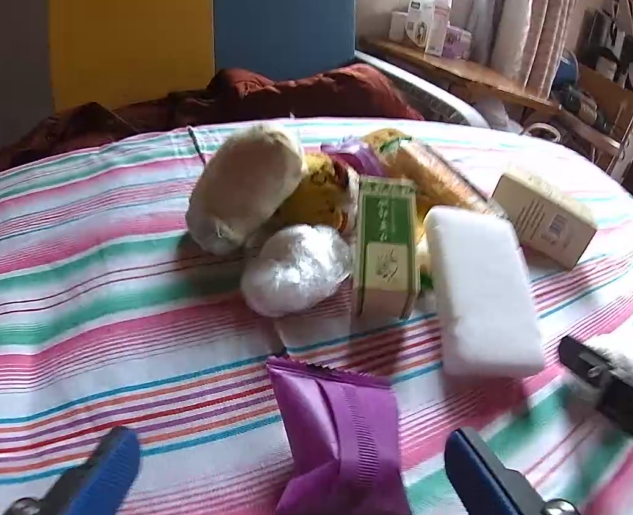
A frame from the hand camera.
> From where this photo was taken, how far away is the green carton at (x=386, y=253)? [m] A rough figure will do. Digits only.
0.18
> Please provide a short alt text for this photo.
A gripper reaches towards a purple packet, with a small pile of assorted items behind it.
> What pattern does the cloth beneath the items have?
Multicoloured stripes
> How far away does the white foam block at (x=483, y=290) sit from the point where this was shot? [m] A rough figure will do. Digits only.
0.18
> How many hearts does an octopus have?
An octopus has three hearts.
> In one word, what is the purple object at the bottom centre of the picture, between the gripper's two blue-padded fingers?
Packet
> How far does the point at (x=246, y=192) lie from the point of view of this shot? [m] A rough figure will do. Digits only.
0.19
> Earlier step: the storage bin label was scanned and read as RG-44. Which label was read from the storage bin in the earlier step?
The storage bin label was read as RG-44.
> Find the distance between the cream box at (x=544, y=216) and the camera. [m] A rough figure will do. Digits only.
0.28
